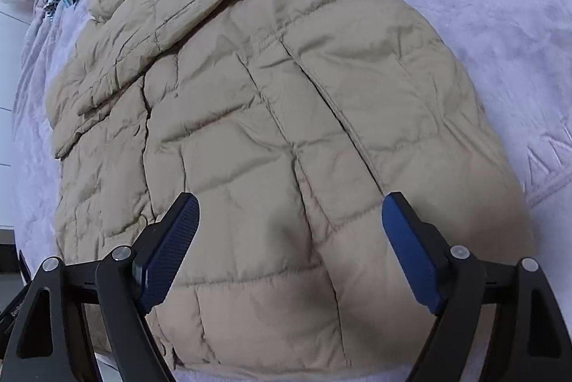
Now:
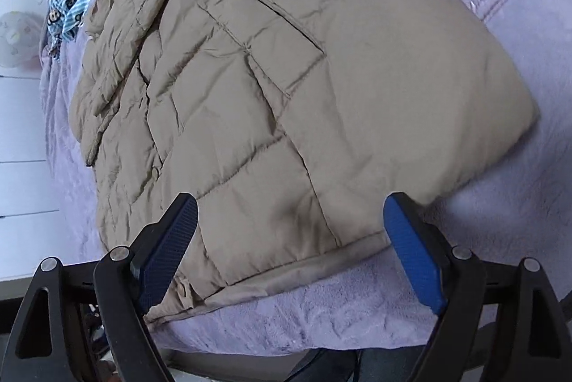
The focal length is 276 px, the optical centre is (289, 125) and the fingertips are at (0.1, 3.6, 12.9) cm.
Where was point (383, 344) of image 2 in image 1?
out of view
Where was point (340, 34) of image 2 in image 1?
[410, 187]
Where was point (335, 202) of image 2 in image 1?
[357, 336]
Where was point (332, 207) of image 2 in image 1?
[354, 338]
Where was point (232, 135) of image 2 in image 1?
[258, 239]
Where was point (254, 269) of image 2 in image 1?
[258, 365]
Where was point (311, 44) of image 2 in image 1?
[374, 184]
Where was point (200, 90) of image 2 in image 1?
[224, 169]
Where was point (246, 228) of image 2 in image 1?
[260, 334]
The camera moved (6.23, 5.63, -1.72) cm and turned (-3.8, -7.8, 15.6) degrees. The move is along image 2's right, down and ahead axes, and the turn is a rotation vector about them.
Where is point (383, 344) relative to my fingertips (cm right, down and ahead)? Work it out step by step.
Same point in image 1: out of view, so can't triangulate
Depth by eye ≈ 13.1 cm
Right of the camera ≈ 6.2 cm
Down from the camera ≈ 14.4 cm
Offset = (right, down, depth) - fingertips = (6.2, 14.4, 13.1) - (0.1, 3.6, 12.9) = (6.1, 10.8, 0.2) cm
If I closed now, would that point be between the fingertips? no
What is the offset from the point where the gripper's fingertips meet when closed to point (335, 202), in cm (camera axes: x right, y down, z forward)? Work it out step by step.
Same point in image 1: (357, 336)
Lens distortion: too large to triangulate
Depth by eye ≈ 13.5 cm
Right of the camera = (x - centre x) × depth / focal length = (335 - 289) × 13.5 / 276 = 2.2 cm
Down from the camera = (y - centre y) × depth / focal length = (202 - 125) × 13.5 / 276 = 3.8 cm
Offset = (right, down, depth) - fingertips = (2.2, 3.8, 13.5) - (0.1, 3.6, 12.9) = (2.1, 0.2, 0.6) cm
If I closed now, would that point be between the fingertips? maybe
